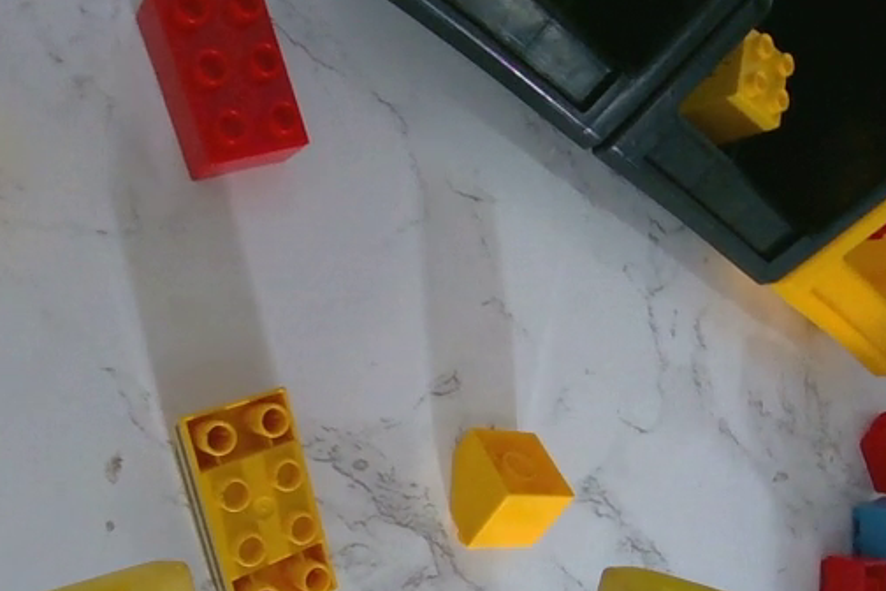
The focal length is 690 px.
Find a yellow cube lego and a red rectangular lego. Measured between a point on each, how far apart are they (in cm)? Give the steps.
Yellow cube lego: pixel (510, 484), depth ≈ 23.0 cm
Red rectangular lego: pixel (220, 76), depth ≈ 18.5 cm
Offset across the image ≈ 14.5 cm
Depth offset = 23.0 − 18.5 = 4.5 cm
Total distance = √(offset across the image² + depth offset²) = √(14.5² + 4.5²) = 15.2 cm
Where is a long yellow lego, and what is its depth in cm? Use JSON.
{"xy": [255, 507], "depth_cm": 19.3}
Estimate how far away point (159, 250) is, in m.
0.198
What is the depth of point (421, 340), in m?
0.245
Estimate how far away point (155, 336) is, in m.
0.197
